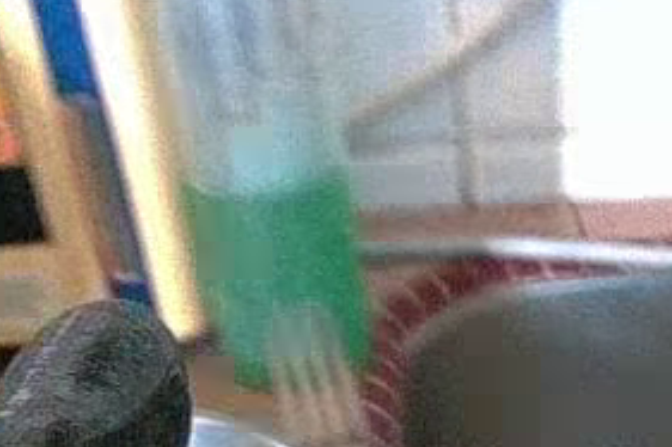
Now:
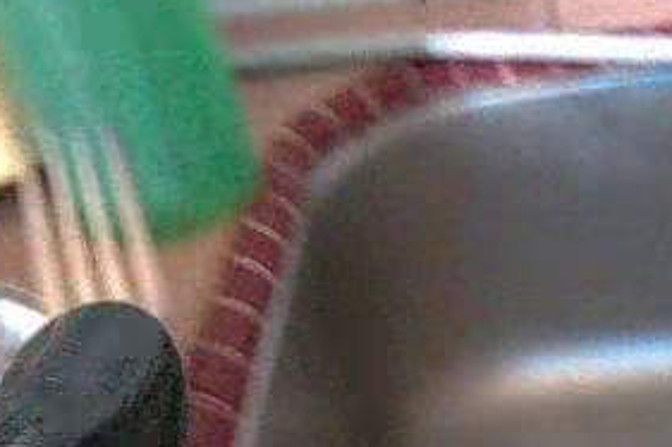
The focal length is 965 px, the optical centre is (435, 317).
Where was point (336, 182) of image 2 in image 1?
[421, 350]
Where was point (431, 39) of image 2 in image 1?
[487, 241]
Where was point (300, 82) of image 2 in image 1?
[393, 271]
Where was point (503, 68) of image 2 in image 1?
[544, 266]
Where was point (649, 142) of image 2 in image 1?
[658, 327]
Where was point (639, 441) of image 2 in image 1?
out of view
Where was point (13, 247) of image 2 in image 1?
hidden
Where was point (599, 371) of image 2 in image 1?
out of view
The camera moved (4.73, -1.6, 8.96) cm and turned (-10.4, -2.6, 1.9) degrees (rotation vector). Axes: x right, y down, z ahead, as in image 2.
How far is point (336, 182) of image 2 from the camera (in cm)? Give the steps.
In image 1: (421, 350)
Lens distortion: small
Without the rotation = (421, 350) rotated by (10.4, 2.6, -1.9) degrees = (463, 173)
Shift in x = 463 - 336 = 127 px
Pixels from centre = 463 - 435 = 28 px
Depth = (focal length * move right - pixels from centre * move ahead) / shift = (965 * 4.73 - 28 * 8.96) / 127 = (4564.45 - 250.88) / 127 = 4313.57 / 127 = 34.0 cm
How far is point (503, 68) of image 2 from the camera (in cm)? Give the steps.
In image 1: (544, 266)
Lens distortion: small
Without the rotation = (544, 266) rotated by (10.4, 2.6, -1.9) degrees = (588, 81)
Shift in x = 588 - 503 = 85 px
Pixels from centre = 588 - 435 = 153 px
Depth = (focal length * move right - pixels from centre * move ahead) / shift = (965 * 4.73 - 153 * 8.96) / 85 = (4564.45 - 1370.88) / 85 = 3193.57 / 85 = 37.6 cm
